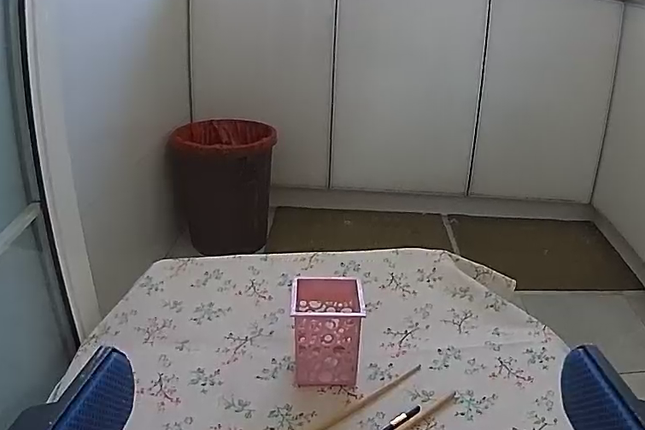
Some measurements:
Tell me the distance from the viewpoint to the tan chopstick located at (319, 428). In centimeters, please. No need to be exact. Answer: 50
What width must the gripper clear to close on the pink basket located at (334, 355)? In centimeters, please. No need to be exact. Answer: 7
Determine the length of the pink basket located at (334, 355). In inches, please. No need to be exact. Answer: 5
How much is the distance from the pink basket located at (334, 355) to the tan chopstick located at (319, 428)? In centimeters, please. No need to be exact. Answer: 8
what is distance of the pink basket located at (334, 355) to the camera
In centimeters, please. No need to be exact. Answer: 54
